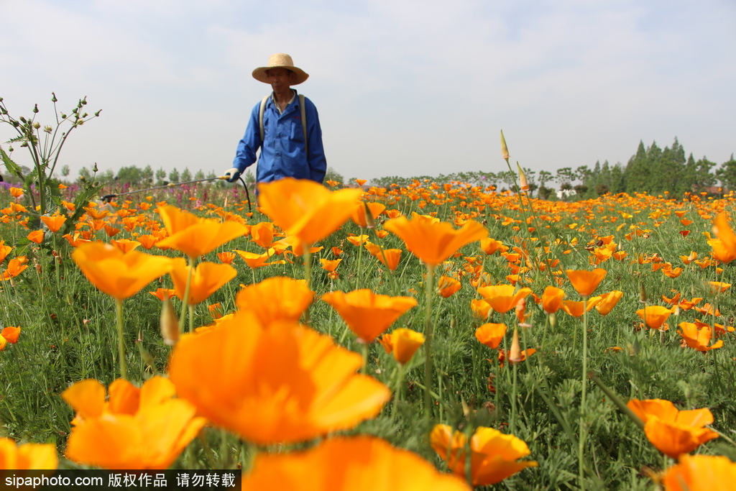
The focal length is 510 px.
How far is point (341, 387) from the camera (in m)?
0.653
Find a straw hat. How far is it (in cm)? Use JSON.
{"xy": [279, 64], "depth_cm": 332.8}
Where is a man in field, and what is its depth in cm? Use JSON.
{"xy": [282, 129], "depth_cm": 337.9}
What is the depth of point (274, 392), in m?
0.656
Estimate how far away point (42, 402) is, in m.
1.513
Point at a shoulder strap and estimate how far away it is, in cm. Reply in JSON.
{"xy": [304, 123], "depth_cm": 337.2}
